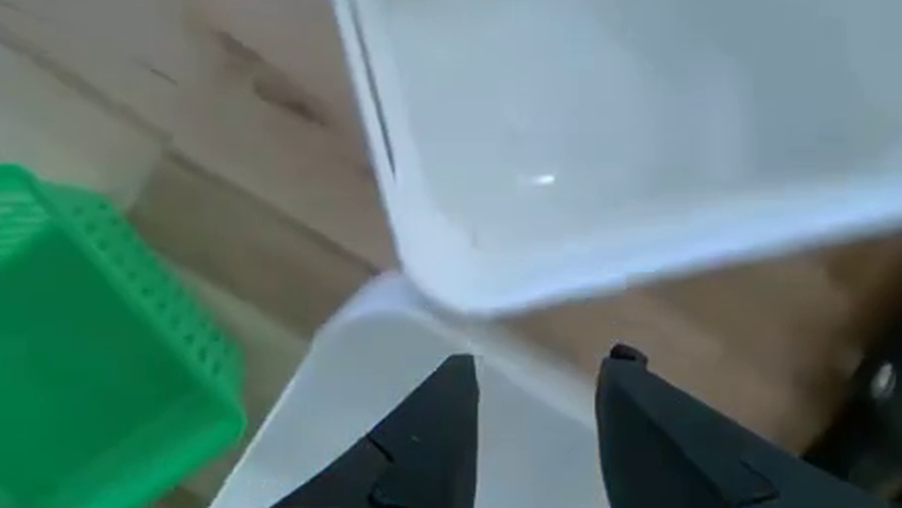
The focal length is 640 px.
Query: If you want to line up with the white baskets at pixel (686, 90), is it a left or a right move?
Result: Hmm, right.
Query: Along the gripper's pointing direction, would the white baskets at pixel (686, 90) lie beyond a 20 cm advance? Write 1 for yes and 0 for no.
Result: 0
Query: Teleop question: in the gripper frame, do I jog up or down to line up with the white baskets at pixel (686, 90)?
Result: You'd move up.
